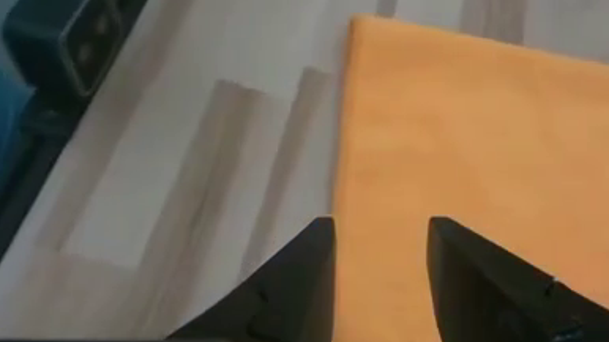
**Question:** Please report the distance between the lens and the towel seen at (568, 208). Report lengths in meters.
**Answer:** Approximately 0.28 meters.

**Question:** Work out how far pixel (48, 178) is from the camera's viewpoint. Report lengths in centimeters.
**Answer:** 24 centimeters from the camera.

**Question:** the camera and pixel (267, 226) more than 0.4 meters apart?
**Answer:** no

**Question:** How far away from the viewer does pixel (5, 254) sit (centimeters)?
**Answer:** I'd estimate 23 centimeters.

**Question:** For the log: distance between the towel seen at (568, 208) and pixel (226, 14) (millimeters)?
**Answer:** About 227 millimeters, straight-line.

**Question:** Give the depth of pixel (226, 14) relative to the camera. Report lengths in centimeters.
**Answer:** 30 centimeters or so.

